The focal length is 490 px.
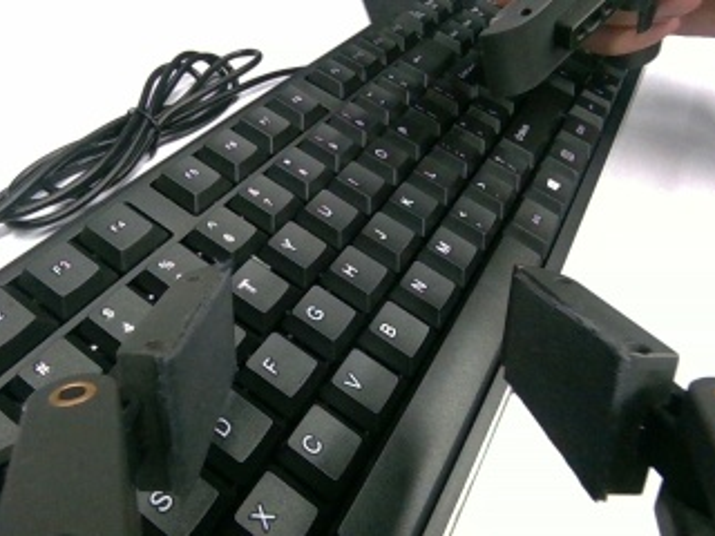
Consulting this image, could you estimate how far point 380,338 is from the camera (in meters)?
0.13

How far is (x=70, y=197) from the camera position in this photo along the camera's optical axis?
15.1 centimetres

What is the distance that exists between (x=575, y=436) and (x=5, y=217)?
0.522 ft

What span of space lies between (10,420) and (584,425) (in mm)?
109

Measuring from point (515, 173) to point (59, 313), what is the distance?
16.1cm

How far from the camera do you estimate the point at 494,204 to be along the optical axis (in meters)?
0.18

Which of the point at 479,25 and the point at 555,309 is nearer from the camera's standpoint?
the point at 555,309

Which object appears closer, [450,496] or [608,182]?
[450,496]

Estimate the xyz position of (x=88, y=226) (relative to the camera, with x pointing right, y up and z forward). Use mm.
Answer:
(-74, 11, 127)

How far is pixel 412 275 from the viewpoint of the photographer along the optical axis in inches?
5.75

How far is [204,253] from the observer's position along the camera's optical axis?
0.14 meters

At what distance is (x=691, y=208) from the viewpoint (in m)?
0.23

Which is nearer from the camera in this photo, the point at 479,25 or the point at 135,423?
the point at 135,423

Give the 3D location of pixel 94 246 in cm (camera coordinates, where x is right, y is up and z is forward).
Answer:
(-7.2, 0.6, 12.7)

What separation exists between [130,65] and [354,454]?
0.19m

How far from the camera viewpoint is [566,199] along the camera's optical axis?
18.9cm

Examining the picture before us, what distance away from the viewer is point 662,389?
68mm

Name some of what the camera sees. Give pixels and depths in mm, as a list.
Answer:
- keyboard (380, 224): 155 mm
